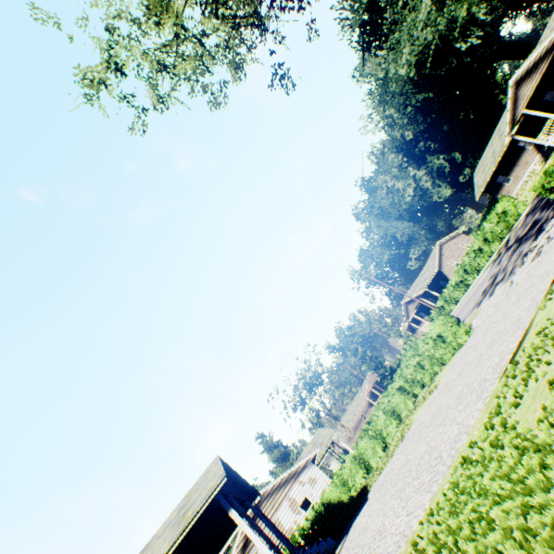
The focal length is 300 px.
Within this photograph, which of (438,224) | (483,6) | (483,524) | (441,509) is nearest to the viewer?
(483,524)

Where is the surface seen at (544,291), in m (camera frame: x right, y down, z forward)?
(7.52, 0.41, 8.48)

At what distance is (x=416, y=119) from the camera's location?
5033cm

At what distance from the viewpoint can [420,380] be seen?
24043mm

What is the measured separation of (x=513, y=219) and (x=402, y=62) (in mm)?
32946

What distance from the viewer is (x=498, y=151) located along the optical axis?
124 ft

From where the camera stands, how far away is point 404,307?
171 feet

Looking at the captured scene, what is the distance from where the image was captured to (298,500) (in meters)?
23.2

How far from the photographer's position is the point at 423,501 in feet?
19.8

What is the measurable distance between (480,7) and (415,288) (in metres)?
41.9

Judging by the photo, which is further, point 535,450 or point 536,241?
point 536,241

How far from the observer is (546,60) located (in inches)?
1077

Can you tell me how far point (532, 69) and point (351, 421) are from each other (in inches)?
2689

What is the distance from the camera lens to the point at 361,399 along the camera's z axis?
237 ft

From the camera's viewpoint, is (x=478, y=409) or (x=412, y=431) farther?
(x=412, y=431)

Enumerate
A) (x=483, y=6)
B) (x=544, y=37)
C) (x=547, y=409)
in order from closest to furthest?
(x=547, y=409) → (x=544, y=37) → (x=483, y=6)

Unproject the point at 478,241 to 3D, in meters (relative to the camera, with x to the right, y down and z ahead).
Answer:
(20.91, -3.66, 31.22)

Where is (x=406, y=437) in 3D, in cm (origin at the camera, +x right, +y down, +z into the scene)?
(627, 782, 1443)

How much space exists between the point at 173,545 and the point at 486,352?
12148mm

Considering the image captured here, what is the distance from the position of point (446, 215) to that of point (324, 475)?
241ft

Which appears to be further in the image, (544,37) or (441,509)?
(544,37)

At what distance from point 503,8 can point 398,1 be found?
16.2 metres

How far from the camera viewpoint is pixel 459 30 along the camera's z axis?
4179 centimetres
